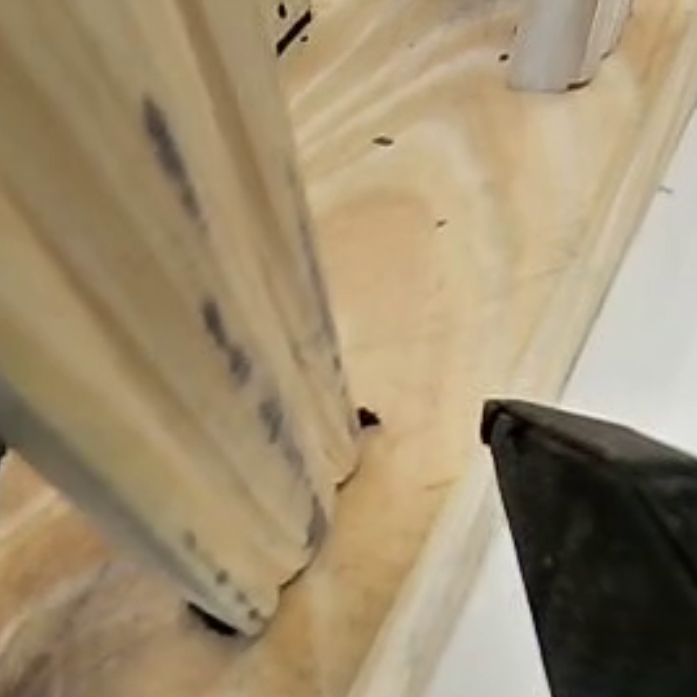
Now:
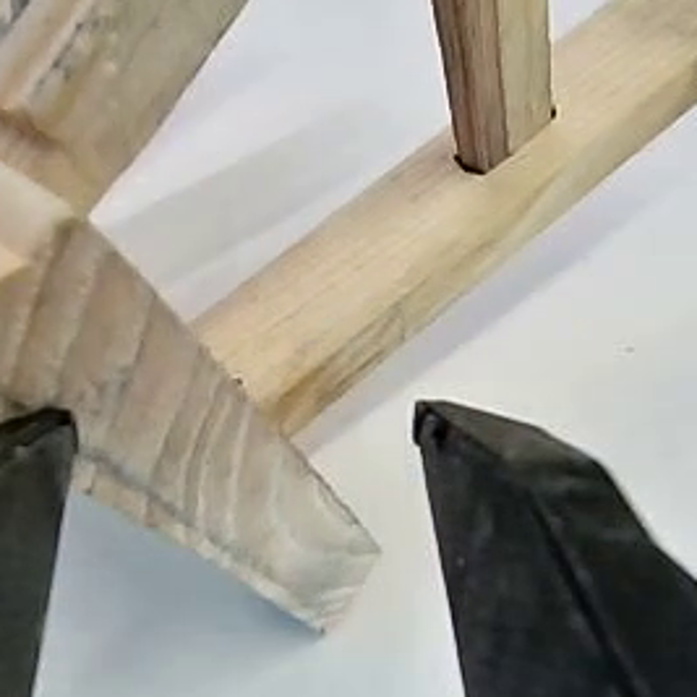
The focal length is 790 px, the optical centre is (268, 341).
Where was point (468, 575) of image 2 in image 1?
on the gripper
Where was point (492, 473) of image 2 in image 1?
on the gripper
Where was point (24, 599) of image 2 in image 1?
on the gripper
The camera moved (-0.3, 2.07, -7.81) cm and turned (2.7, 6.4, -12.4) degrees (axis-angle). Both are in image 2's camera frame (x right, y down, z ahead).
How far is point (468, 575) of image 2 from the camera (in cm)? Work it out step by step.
Same point in image 1: it moves with the camera, so can't triangulate
Estimated depth: about 8.6 cm
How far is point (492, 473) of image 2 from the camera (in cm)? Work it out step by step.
Same point in image 1: it moves with the camera, so can't triangulate
Estimated depth: about 8.0 cm
